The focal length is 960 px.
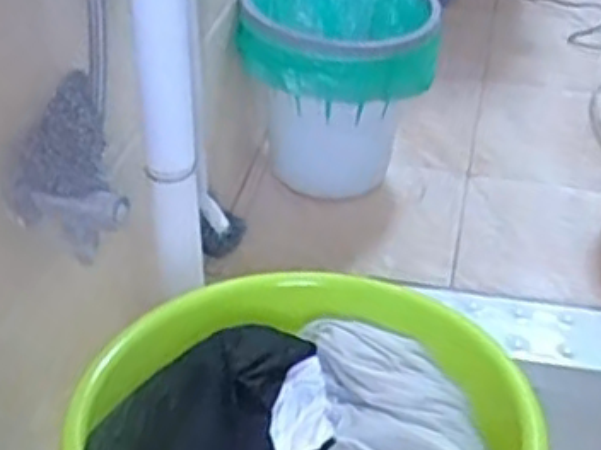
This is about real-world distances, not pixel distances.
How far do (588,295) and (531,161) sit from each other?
11.26 inches

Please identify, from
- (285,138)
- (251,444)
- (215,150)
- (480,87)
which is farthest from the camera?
(480,87)

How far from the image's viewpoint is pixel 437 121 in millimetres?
1523

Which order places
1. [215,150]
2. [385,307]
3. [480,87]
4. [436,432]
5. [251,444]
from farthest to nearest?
1. [480,87]
2. [215,150]
3. [385,307]
4. [436,432]
5. [251,444]

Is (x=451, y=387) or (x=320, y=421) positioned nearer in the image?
(x=320, y=421)

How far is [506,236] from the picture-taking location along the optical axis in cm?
129.7

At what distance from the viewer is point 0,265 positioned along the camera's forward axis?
2.369 ft

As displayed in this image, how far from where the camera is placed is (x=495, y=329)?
1192 mm

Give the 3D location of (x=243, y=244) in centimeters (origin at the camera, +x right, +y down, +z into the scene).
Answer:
(-7.1, 2.4, 120.5)

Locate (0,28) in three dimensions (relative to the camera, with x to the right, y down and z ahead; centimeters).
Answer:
(-21.5, -14.2, 69.4)

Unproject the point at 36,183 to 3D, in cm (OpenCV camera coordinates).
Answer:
(-20.0, -3.2, 73.3)

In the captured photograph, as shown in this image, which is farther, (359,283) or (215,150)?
(215,150)

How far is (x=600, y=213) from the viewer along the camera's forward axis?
1.356 m

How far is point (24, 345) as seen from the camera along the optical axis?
759mm

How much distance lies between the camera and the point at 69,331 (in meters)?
0.826

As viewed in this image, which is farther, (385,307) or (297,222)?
(297,222)

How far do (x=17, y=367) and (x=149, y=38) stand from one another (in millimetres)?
305

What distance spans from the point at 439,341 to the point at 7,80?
1.258ft

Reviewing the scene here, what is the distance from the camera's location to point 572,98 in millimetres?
1558

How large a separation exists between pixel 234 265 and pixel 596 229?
20.57 inches

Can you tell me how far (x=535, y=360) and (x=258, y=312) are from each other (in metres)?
0.491

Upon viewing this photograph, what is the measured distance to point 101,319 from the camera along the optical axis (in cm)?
90.9

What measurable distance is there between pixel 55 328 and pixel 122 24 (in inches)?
10.44
